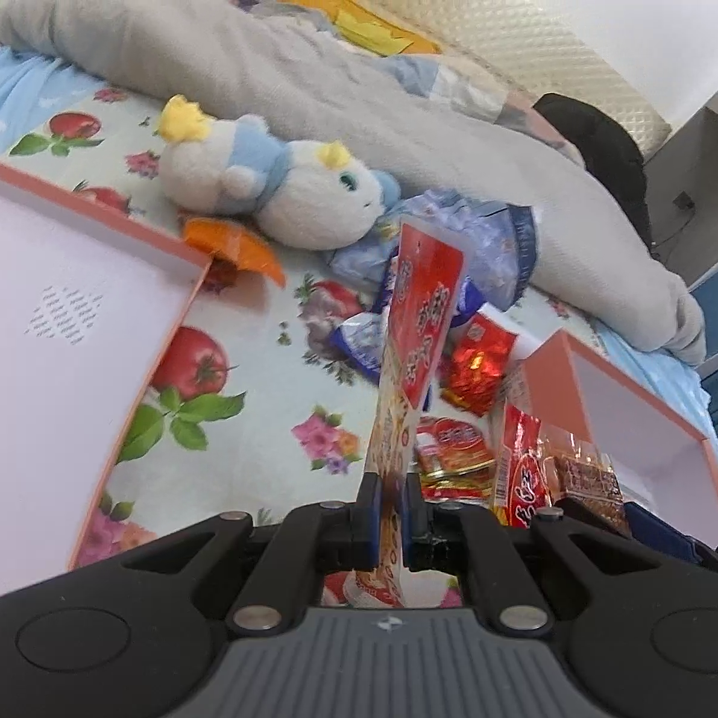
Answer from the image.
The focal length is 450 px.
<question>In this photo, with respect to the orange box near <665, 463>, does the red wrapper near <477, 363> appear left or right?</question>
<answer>left</answer>
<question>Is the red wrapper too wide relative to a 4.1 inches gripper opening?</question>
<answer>nope</answer>
